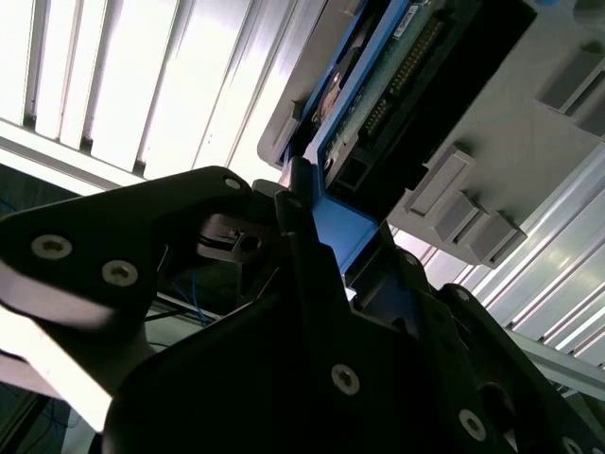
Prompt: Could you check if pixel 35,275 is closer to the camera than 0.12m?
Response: Yes.

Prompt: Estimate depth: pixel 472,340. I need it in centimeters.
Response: Depth: 10.2cm.

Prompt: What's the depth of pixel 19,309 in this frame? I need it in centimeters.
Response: Pixel 19,309 sits about 6.5cm away.

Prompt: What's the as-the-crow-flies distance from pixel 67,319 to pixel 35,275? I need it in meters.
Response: I get 0.009m.

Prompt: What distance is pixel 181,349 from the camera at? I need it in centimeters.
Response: Roughly 6.5cm from the viewpoint.

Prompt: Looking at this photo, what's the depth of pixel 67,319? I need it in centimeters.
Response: Depth: 6.4cm.

